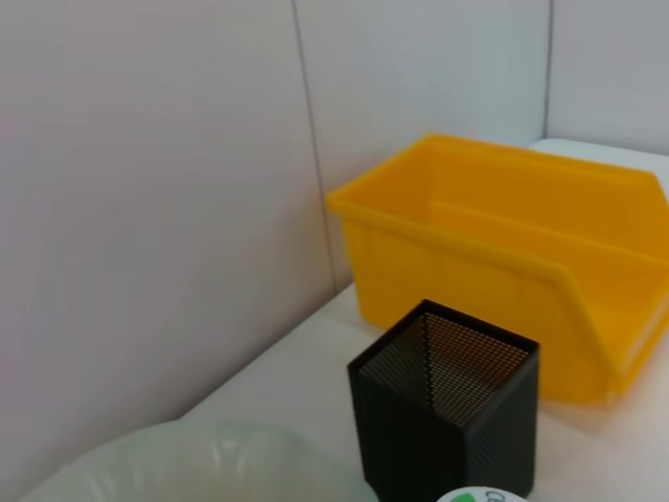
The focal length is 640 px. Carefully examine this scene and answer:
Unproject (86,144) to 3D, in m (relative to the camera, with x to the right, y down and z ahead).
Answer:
(-0.137, -0.062, 0.366)

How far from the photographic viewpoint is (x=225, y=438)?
1.236 ft

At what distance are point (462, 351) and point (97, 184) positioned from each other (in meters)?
0.23

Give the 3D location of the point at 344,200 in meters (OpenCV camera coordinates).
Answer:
(0.013, -0.040, 0.476)

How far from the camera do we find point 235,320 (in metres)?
0.49

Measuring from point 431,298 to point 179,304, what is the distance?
178 millimetres

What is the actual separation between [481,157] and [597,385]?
0.21 metres

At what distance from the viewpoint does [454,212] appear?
55.5cm

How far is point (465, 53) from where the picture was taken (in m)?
0.64

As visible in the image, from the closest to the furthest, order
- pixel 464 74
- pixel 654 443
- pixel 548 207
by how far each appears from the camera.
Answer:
1. pixel 654 443
2. pixel 548 207
3. pixel 464 74

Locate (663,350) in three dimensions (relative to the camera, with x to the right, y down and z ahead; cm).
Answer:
(24.0, 7.0, 46.0)

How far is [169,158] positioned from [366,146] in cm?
20.3

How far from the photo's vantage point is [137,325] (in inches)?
16.81

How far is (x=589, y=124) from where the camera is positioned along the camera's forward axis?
78.6cm

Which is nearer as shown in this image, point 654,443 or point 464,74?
point 654,443

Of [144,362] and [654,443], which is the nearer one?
[654,443]

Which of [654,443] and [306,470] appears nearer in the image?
[306,470]

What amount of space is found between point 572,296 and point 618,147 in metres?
0.47

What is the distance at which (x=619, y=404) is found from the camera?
0.42 meters

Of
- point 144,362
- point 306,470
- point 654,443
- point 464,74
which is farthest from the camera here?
point 464,74

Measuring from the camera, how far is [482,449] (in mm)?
301

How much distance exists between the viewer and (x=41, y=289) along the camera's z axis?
369mm

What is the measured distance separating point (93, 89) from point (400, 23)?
29.0cm
